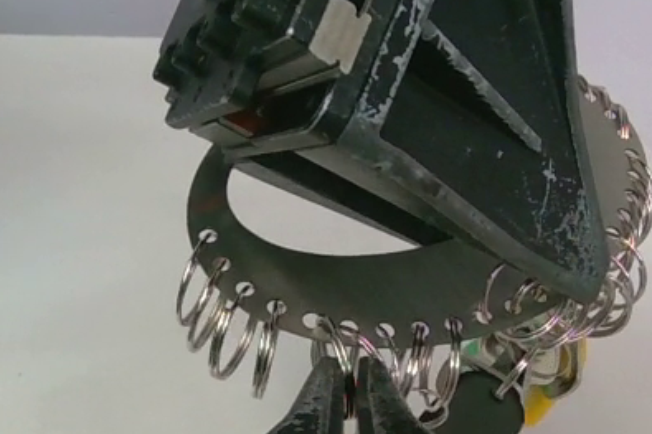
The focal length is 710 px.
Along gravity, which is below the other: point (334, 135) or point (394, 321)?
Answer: Point (394, 321)
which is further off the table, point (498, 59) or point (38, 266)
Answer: Point (498, 59)
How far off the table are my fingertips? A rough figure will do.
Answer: 16 cm
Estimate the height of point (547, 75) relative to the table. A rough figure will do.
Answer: 22 cm
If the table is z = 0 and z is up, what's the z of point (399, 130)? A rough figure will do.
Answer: 21 cm
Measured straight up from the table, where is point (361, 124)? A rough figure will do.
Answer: 21 cm
